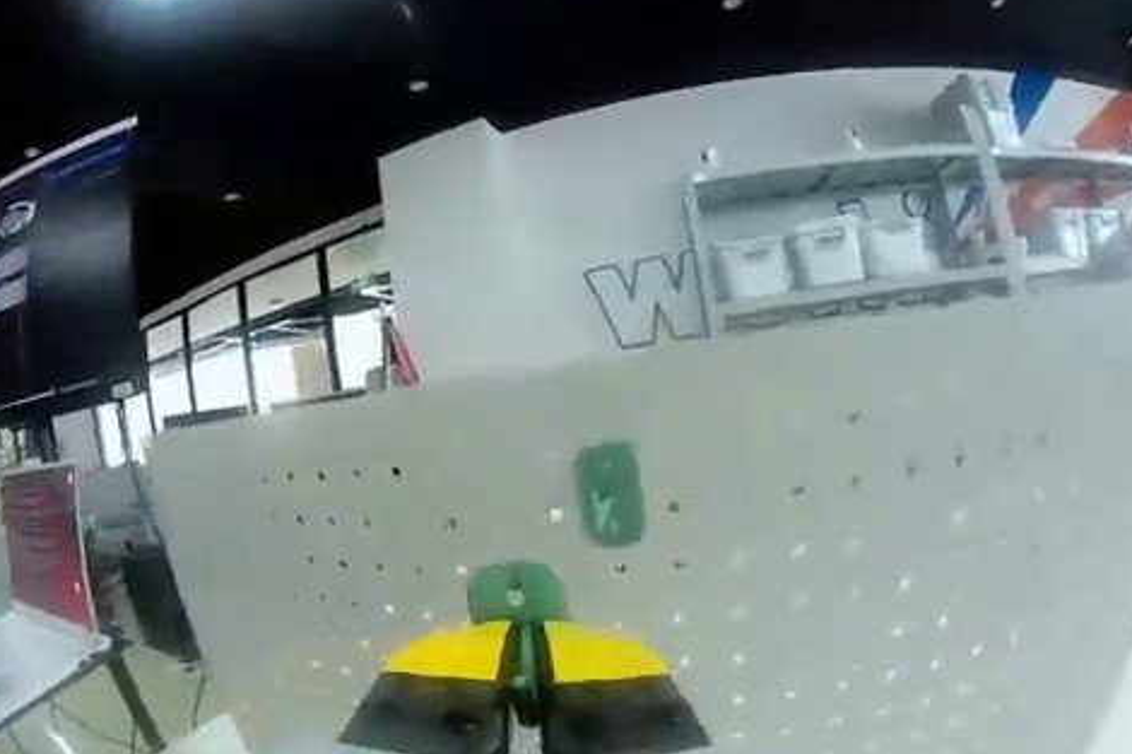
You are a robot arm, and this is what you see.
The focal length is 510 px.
Which of the mounted hook @ x=612, y=492 or the green hook @ x=519, y=596 is the shorter distance from the camera? Answer: the green hook
Report the depth value at the pegboard. (in millimeters) Roughly is fine. Answer: 167 mm
Could a parallel gripper set to 12 mm close around the mounted hook @ x=612, y=492? Return a boolean. Answer: false
How far is it from the pegboard @ x=873, y=514 over to the mounted hook @ x=612, y=492 in millimeters? Roughly is fine. Answer: 113 mm
